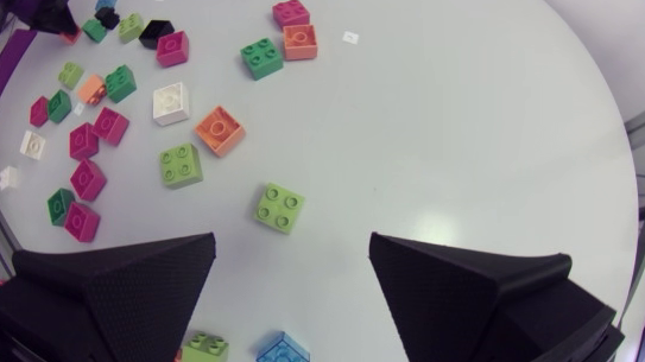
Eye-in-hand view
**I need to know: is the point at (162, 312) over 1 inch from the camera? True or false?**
True.

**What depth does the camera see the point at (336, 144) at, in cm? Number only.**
23.9

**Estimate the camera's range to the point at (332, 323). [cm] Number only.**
20.7

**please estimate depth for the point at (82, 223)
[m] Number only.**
0.186

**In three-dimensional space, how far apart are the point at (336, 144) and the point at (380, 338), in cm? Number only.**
18.0

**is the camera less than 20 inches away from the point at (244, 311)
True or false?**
True.

